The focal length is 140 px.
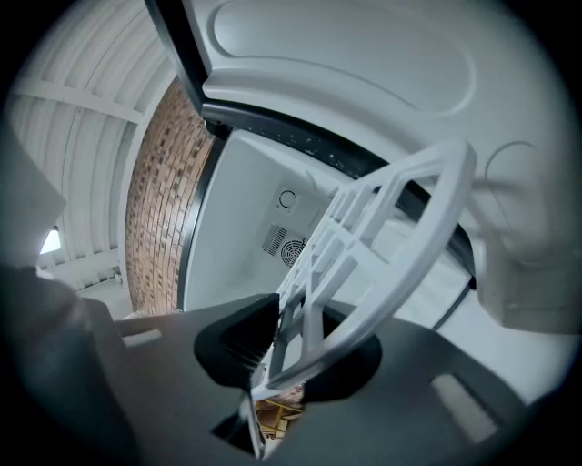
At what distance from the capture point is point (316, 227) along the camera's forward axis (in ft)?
1.144

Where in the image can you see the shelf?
[381, 227]

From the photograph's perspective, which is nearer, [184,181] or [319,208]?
[319,208]

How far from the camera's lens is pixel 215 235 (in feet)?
0.750

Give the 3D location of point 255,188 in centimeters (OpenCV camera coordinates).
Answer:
(-7.1, -8.0, 26.5)

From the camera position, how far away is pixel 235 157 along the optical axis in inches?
6.64

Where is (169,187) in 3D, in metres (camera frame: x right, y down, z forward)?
(-0.675, -0.228, 0.600)

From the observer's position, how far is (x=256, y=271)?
1.355 ft

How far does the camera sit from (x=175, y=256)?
2.160 ft

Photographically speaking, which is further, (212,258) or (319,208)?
(319,208)

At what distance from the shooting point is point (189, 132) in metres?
0.535

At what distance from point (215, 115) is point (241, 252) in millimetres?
324

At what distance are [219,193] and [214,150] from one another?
61mm

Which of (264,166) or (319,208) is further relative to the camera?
(319,208)

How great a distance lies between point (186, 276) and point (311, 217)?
11.93 inches

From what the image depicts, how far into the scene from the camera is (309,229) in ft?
1.161

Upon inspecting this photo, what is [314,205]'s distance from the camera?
1.121 feet

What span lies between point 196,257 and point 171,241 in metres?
0.692
